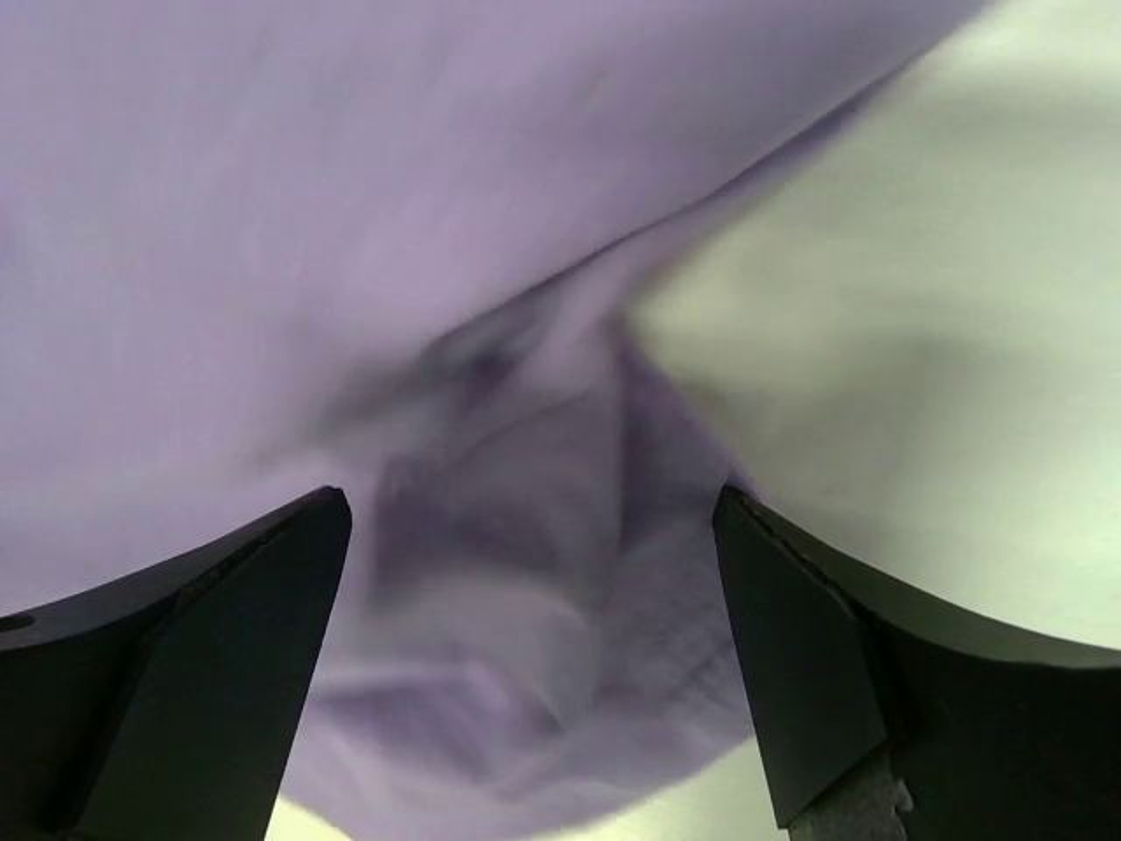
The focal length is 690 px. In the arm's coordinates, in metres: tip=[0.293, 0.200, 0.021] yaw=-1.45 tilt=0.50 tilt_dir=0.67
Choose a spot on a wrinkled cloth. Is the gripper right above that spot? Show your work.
Wrinkled cloth: pixel (324, 244)
Going straight down, the gripper lands at: (536, 499)
Offset right in the picture ≈ -0.046 m
Offset up in the picture ≈ 0.053 m
Picture right, in the arm's axes = (cos(yaw), sin(yaw)) = (cos(-1.45), sin(-1.45)) = (0.121, -0.993)
Picture up, in the arm's axes = (-sin(yaw), cos(yaw)) = (0.993, 0.121)
Move = offset right × picture right + offset up × picture up = -0.046 × (0.121, -0.993) + 0.053 × (0.993, 0.121) = (0.047, 0.052) m
New position = tip + move = (0.293, 0.200) + (0.047, 0.052) = (0.340, 0.252) m
Length of the move = √(0.047² + 0.052²) = 0.070 m
Lined up (within 0.02 m)? 0.070 ≥ 0.02, so no
